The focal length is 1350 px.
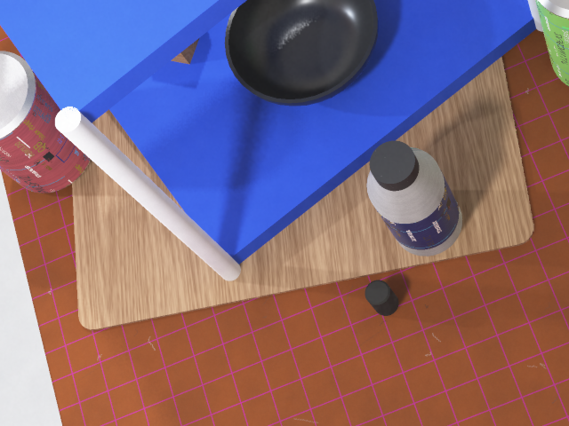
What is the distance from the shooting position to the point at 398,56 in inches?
39.59

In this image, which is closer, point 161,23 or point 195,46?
point 161,23

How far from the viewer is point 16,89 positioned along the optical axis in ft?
3.220

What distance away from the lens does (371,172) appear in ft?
2.955

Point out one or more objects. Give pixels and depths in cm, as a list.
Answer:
- bottle (413, 199): 88.1 cm
- can (12, 122): 97.3 cm
- cylinder (381, 297): 93.2 cm
- bowl (300, 47): 102.8 cm

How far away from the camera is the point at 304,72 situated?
1.020 m

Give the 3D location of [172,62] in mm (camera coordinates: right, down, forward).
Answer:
(-87, -118, 1062)

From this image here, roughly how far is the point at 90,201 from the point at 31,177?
0.050m

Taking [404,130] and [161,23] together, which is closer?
[161,23]

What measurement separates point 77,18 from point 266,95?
236 millimetres

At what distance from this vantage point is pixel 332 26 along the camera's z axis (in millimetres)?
1027

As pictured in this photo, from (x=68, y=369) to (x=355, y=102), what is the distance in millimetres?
294

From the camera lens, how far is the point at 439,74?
3.250 ft

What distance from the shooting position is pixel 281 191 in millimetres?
995

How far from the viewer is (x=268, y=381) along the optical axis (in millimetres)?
968

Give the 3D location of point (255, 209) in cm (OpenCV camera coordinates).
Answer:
(-2.1, -0.3, 99.7)

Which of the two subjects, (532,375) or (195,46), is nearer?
(532,375)

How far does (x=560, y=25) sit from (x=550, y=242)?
156mm
